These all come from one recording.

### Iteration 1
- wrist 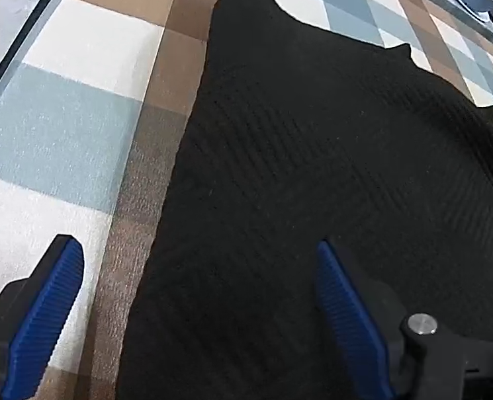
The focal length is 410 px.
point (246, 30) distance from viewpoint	21.0 cm
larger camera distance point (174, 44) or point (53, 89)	point (174, 44)

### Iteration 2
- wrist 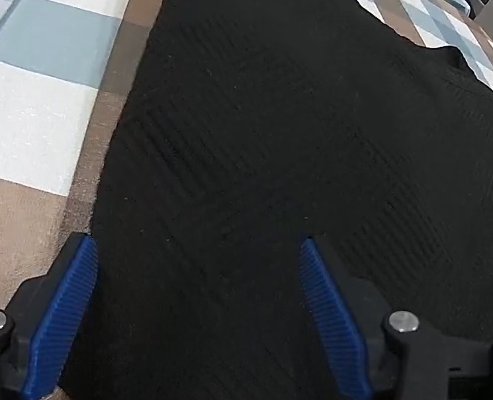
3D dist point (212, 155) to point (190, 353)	8.4 cm
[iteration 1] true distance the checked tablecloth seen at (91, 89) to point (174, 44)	6.6 cm
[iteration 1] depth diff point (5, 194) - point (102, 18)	-6.8 cm
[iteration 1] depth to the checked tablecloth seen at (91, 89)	18.1 cm
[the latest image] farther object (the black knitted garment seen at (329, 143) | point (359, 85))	point (359, 85)
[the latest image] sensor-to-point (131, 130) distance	16.5 cm
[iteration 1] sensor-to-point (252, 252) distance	15.1 cm
